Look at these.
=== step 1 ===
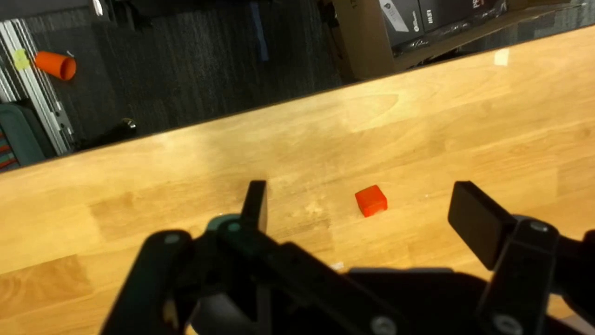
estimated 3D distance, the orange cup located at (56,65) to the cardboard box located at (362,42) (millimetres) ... 932
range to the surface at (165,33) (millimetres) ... 1133
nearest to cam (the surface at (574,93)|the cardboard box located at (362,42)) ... surface at (574,93)
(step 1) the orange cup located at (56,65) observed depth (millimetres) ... 1042
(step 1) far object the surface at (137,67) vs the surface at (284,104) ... surface at (137,67)
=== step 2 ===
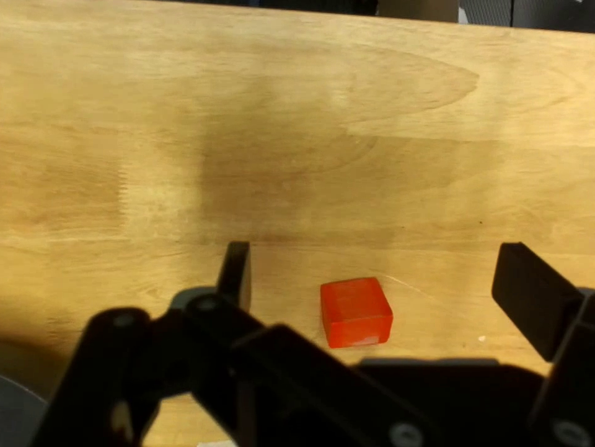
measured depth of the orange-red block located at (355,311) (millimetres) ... 279
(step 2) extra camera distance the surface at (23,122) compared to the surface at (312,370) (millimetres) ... 189
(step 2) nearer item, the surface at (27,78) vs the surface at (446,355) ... surface at (27,78)
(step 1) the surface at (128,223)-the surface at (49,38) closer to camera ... surface at (128,223)
